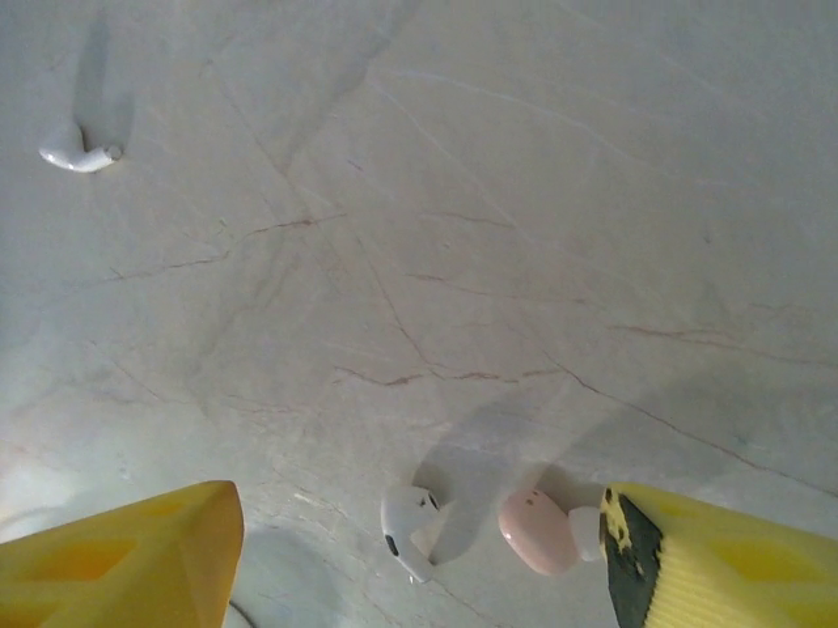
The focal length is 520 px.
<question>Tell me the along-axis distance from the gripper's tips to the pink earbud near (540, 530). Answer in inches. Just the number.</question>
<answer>0.9</answer>
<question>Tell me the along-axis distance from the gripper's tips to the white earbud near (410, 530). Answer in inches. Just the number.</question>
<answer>1.5</answer>
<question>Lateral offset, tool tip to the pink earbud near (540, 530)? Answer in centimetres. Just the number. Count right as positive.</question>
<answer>3.0</answer>
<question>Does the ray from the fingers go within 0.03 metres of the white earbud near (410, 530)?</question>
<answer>nope</answer>
